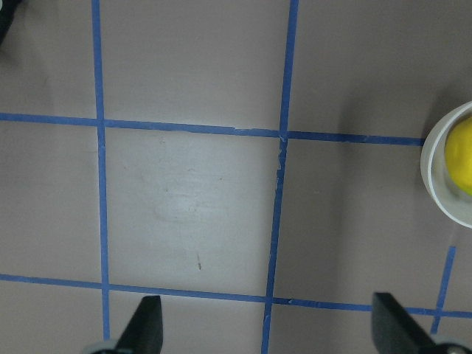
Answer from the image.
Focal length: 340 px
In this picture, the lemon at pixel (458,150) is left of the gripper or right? right
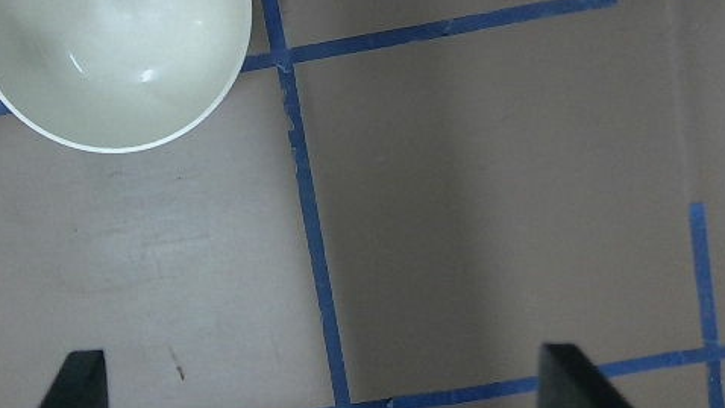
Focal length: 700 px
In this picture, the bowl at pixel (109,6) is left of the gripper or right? left
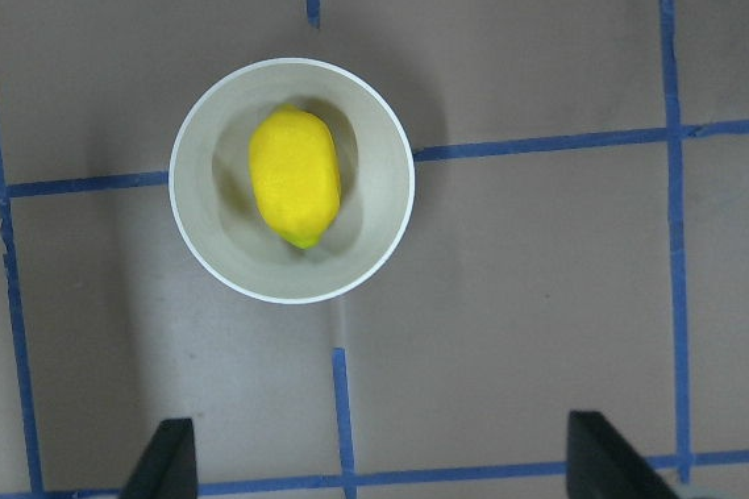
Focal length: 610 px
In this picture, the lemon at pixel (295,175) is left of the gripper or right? left
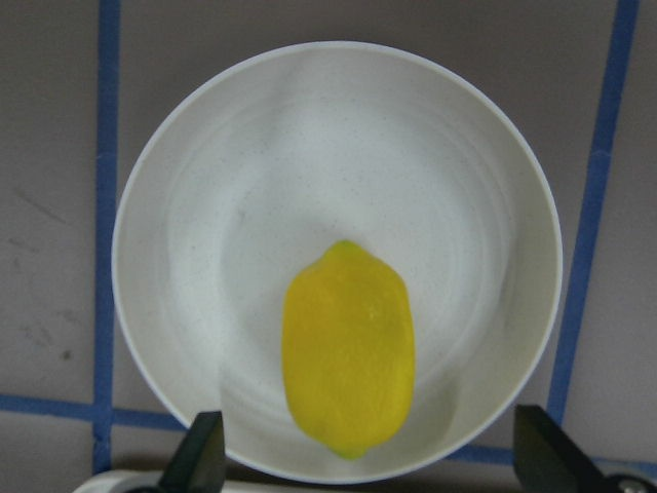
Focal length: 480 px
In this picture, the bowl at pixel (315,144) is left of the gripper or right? left
